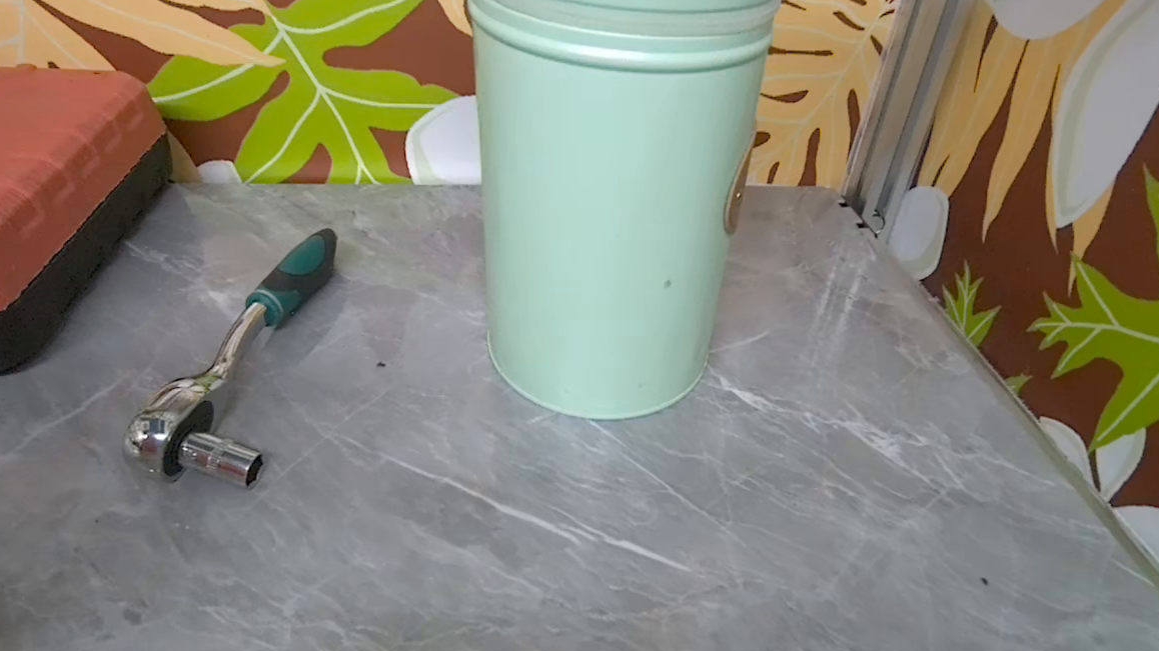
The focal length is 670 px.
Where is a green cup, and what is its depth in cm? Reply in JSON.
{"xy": [617, 60], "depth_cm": 20.0}
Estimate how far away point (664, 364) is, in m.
0.280
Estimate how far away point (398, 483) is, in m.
0.254
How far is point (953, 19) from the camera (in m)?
0.428
